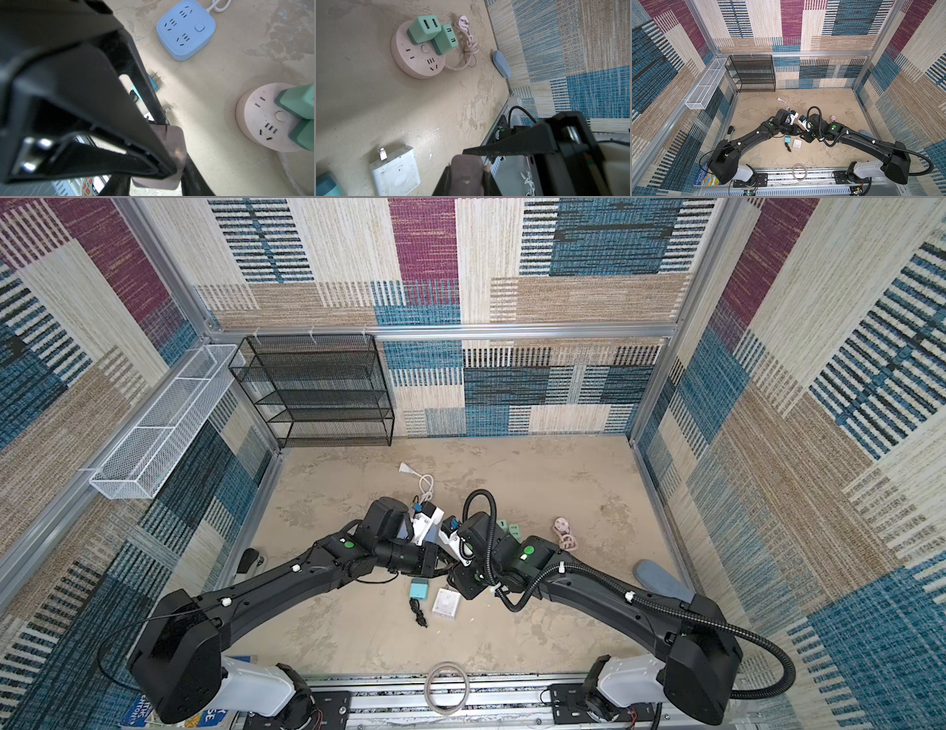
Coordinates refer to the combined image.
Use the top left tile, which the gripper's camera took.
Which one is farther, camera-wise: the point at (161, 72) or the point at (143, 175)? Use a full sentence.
For the point at (161, 72) versus the point at (143, 175), the deeper object is the point at (161, 72).
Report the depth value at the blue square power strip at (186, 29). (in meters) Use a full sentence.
The distance from the camera to the blue square power strip at (186, 29) is 0.221 m.
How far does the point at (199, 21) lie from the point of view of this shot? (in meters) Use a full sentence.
From the lens, the point at (199, 21) is about 0.218 m away.
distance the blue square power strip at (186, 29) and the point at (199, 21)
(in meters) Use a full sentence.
The distance from the blue square power strip at (186, 29) to the point at (199, 21) is 0.028 m.
